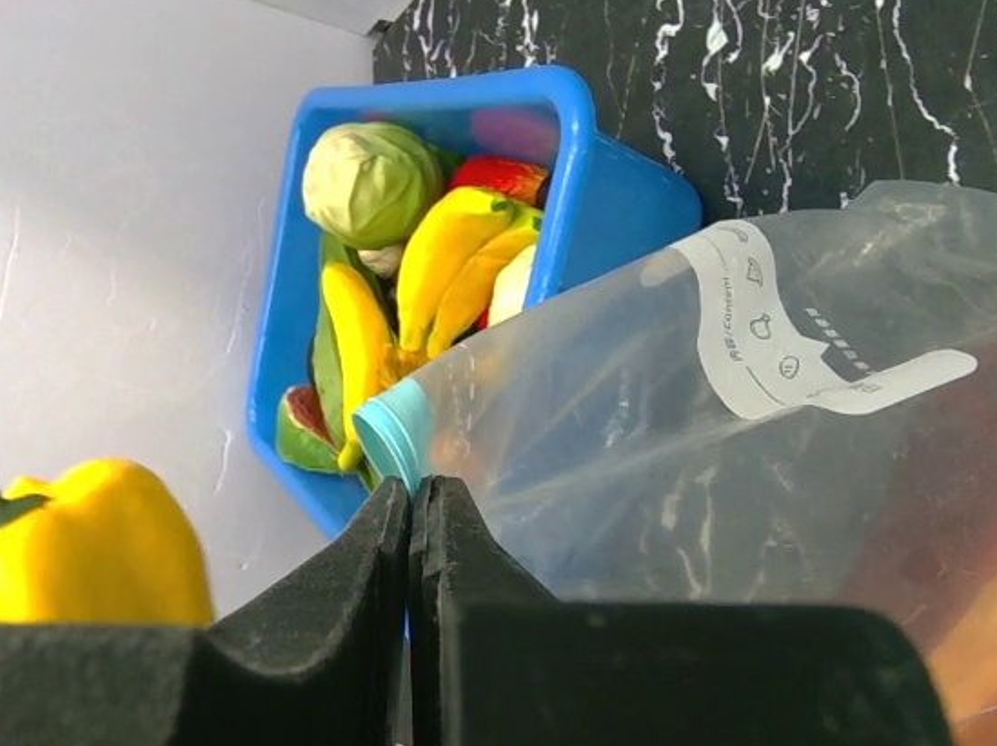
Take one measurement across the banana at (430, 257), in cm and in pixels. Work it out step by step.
Real size ≈ 4.0 cm
Endpoints: (406, 242), (456, 275)
Apparent size = √((456 - 406)² + (275 - 242)²) = 60 px
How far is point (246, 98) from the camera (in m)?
0.78
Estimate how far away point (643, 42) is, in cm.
49.4
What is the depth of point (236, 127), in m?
0.77
